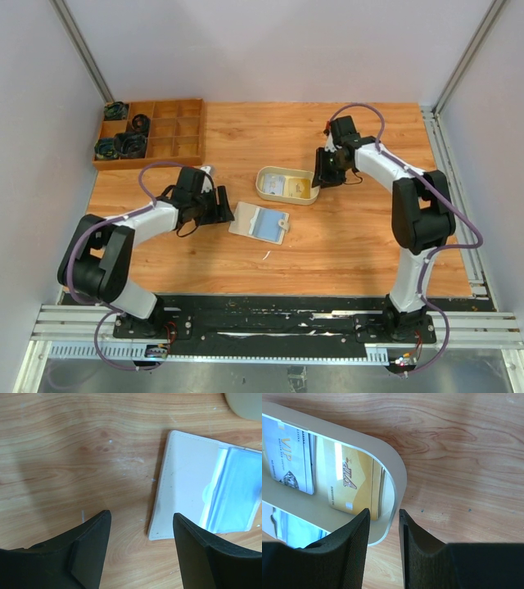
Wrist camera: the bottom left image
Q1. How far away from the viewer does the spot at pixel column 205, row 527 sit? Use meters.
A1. 0.195 meters

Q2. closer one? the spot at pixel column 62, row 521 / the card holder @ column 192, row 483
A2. The spot at pixel column 62, row 521

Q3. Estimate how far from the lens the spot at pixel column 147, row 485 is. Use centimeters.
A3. 16.0 centimeters

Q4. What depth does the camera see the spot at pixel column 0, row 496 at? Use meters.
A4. 0.122 meters

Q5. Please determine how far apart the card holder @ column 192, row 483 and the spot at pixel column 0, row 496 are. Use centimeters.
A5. 15.5 centimeters

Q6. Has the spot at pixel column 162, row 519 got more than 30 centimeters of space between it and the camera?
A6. No

